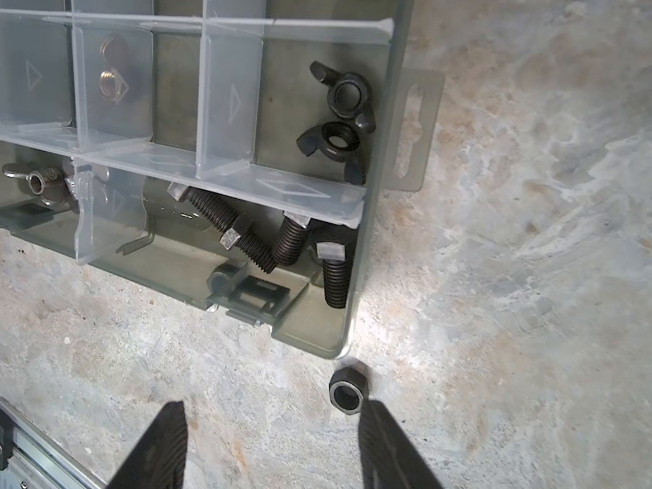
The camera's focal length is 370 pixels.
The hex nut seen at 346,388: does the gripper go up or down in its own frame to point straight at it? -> To aim directly at the hex nut seen at 346,388, the end effector must shift, in its own frame, down.
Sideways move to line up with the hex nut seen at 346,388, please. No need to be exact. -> Measured sideways from the fingers, the position of the hex nut seen at 346,388 is 46mm right.
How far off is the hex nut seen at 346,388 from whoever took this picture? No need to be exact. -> The hex nut seen at 346,388 is at a depth of 221mm.
